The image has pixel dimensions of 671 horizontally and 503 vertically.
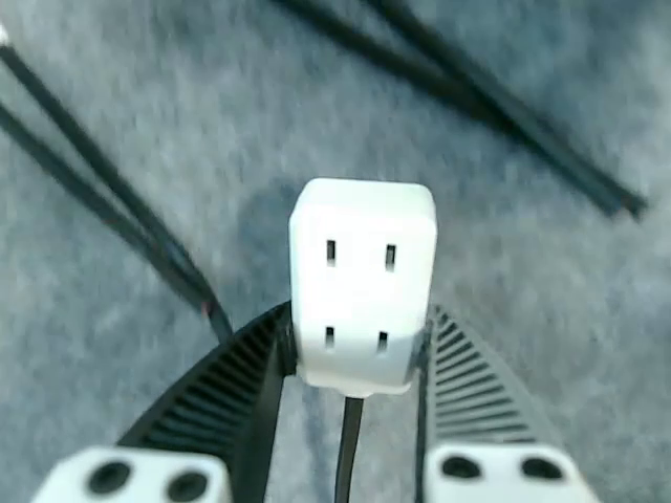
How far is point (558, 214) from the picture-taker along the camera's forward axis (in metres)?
0.143

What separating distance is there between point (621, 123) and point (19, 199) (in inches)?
8.85

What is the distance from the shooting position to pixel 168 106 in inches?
6.76

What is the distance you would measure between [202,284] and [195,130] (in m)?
0.059

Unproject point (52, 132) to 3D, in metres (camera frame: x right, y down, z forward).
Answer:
(-0.112, -0.049, 0.189)

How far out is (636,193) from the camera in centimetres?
13.5

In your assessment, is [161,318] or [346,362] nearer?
[346,362]

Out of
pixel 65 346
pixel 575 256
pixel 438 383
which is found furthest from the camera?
pixel 65 346

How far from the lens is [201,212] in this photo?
7.04 inches

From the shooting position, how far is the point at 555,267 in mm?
147

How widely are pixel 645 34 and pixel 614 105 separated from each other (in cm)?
1.9

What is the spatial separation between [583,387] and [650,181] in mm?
66

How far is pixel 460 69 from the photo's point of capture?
141 mm

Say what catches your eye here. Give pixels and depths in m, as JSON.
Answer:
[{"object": "socket", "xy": [362, 253], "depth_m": 0.108}]

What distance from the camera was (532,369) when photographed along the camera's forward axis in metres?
0.156

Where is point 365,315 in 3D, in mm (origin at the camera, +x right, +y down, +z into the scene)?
(7, 15, 115)

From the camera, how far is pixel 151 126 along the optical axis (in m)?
0.176

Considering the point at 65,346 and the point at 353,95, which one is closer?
the point at 353,95
